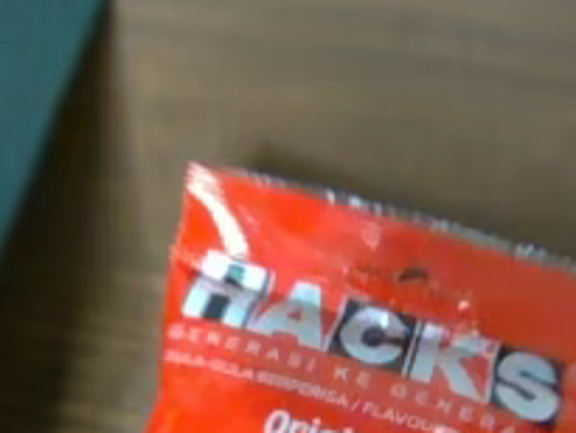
Query: distance from camera to the surface at <285, 271> in millimetres?
Result: Approximately 218 mm.
Query: distance from camera to the surface at <9, 397> in millimetres?
Result: Approximately 235 mm.
Query: distance from camera to the surface at <403, 358> in millimetres?
Result: Approximately 207 mm.
Query: distance from camera to the surface at <310, 122> in millimetres?
Result: Approximately 257 mm.
